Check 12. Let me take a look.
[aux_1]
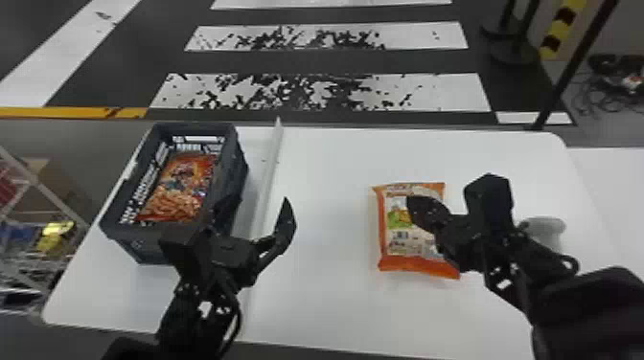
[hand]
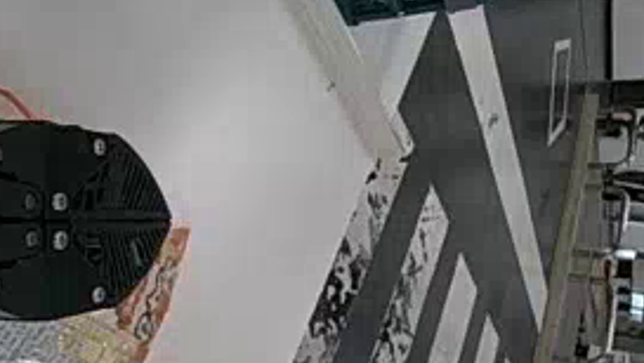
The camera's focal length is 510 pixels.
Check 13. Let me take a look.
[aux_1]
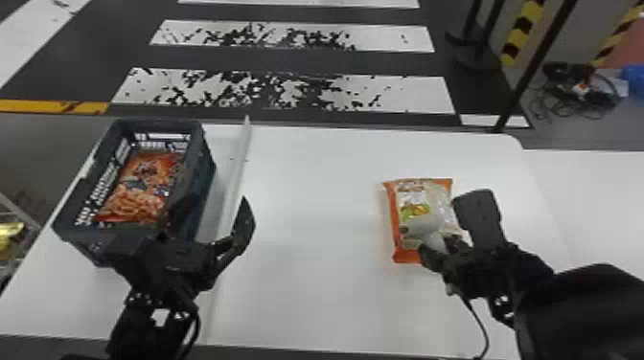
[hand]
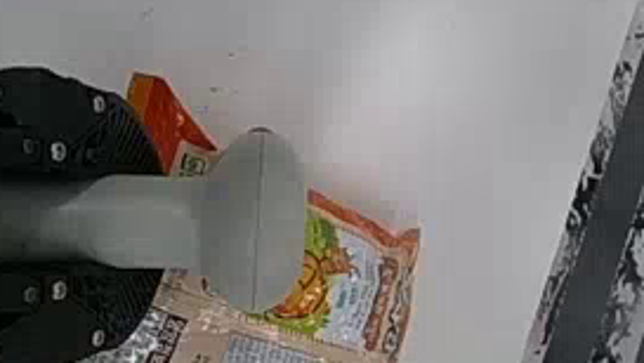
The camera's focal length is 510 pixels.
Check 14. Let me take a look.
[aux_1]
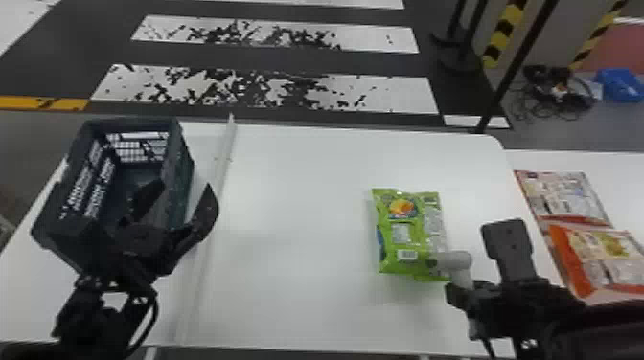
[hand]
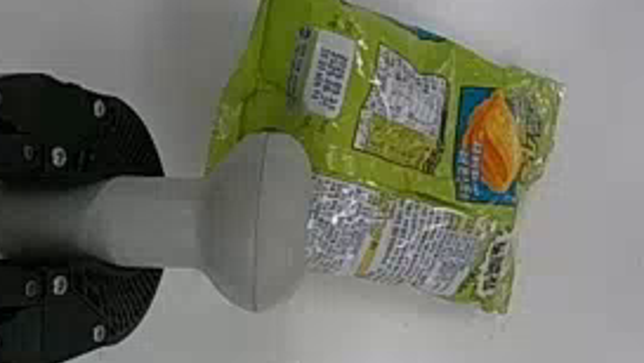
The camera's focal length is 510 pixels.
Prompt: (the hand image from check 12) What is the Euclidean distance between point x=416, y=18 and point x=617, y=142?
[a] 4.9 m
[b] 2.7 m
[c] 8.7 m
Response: [c] 8.7 m

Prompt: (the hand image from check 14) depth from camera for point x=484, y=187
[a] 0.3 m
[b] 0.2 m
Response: [a] 0.3 m

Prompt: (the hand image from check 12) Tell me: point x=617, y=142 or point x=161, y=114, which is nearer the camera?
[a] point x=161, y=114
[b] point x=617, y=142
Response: [a] point x=161, y=114

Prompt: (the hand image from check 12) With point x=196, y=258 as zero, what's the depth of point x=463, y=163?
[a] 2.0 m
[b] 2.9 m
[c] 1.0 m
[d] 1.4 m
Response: [b] 2.9 m

